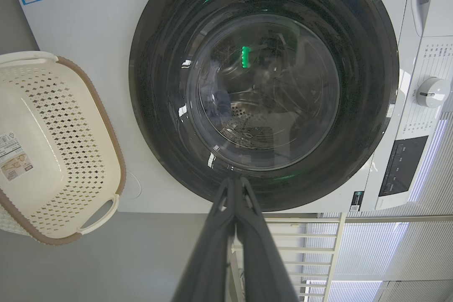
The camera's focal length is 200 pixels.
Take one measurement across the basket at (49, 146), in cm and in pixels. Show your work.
Physical size: about 29.1 cm
Edges: (49, 53), (49, 243)
Apparent size = 243 - 53 = 190 px
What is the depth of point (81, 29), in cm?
36.4
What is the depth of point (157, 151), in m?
0.417
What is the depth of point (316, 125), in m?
0.409
